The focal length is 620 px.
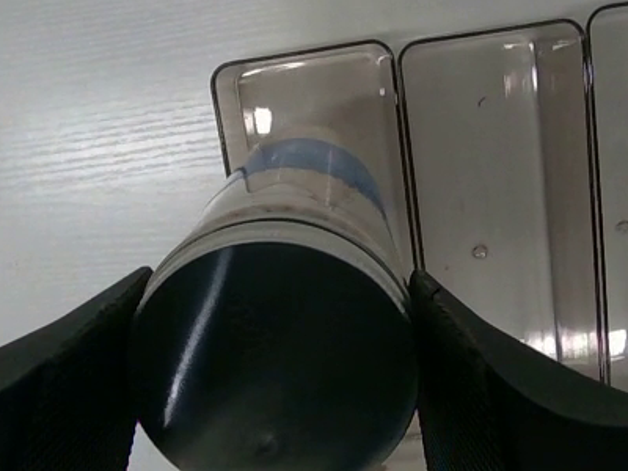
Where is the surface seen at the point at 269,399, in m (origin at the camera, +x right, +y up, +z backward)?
(-0.008, -0.030, -0.116)

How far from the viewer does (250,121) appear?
317mm

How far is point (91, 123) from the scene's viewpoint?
12.63 inches

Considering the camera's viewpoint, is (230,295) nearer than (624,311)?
Yes

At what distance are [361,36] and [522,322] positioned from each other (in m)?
0.179

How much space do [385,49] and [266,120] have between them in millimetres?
71

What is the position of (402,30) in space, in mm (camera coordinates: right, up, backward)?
(45, 104, -308)

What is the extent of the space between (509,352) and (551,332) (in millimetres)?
276

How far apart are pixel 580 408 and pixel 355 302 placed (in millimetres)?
49

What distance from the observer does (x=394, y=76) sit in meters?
0.314

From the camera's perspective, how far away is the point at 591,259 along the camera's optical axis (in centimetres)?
33.8

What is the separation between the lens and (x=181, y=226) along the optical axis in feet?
1.095

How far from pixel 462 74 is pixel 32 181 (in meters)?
0.235

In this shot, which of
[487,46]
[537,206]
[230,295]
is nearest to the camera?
[230,295]

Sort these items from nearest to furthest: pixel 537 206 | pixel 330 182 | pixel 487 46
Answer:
pixel 330 182, pixel 487 46, pixel 537 206

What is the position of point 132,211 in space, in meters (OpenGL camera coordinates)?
(-0.098, 0.013, -0.332)

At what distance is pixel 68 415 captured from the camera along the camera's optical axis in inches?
3.72

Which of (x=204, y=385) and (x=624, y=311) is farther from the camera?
(x=624, y=311)

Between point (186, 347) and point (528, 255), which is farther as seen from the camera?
point (528, 255)

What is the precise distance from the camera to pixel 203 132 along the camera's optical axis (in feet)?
1.056

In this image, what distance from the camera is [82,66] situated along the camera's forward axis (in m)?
0.314

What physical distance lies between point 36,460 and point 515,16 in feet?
0.978

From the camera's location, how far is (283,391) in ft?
0.378
